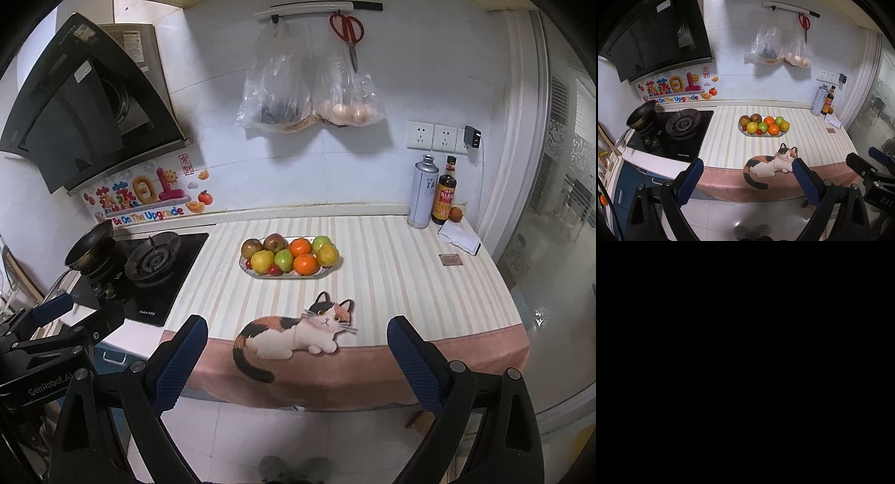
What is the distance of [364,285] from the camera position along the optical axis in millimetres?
574

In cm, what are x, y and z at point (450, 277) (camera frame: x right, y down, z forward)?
(43.4, 6.8, 54.3)

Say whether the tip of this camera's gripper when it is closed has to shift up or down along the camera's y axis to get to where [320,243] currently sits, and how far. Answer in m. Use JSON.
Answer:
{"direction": "up", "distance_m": 0.063}

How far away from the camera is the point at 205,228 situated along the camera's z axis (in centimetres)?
86.5

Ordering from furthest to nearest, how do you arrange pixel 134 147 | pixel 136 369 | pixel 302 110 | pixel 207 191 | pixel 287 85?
pixel 207 191
pixel 134 147
pixel 302 110
pixel 287 85
pixel 136 369

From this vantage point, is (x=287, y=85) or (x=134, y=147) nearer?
(x=287, y=85)

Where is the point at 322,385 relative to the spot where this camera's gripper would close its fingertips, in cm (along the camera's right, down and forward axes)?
(5.3, 23.3, 28.2)

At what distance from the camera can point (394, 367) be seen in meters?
0.406

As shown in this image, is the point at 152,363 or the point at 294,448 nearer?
the point at 152,363

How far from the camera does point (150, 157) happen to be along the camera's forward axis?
1.965ft

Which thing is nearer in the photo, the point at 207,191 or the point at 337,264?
the point at 337,264

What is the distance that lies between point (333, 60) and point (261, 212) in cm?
57.3

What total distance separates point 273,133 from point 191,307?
564 millimetres

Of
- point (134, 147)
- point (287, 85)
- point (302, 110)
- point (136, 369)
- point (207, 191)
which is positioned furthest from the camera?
point (207, 191)

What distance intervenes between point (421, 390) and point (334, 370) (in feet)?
1.312

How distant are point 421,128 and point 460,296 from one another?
19.66 inches

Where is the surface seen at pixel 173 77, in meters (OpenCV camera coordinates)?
(-0.381, -0.543, 0.479)

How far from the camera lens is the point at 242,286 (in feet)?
2.055

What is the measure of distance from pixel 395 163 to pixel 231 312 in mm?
663

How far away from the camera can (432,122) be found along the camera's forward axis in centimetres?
52.9

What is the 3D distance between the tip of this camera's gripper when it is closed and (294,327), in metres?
0.408

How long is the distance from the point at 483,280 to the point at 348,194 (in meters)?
0.531

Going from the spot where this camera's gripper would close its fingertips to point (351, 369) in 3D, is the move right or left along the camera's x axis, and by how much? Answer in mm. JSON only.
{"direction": "right", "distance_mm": 112}

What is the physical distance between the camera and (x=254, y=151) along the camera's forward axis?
67.5 centimetres

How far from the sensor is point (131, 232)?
0.939 metres

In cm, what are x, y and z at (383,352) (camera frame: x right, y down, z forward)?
(18.7, 21.0, 43.7)

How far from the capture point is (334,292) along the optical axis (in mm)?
574
